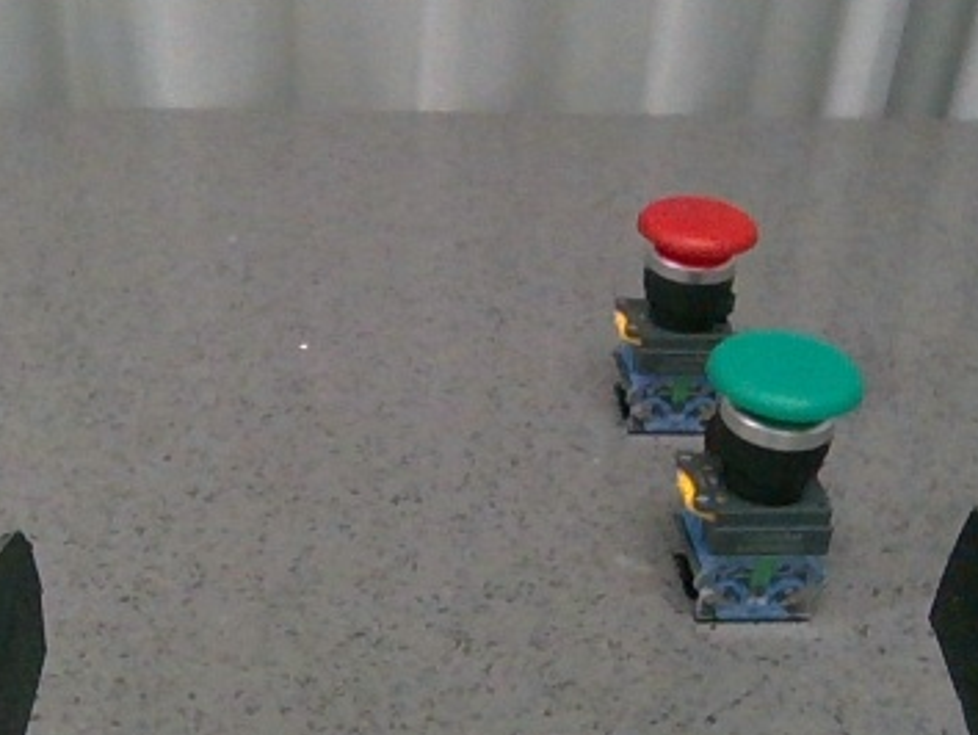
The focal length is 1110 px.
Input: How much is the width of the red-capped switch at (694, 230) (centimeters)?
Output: 3.6 centimeters
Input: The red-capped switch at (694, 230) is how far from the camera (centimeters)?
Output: 34.9 centimeters
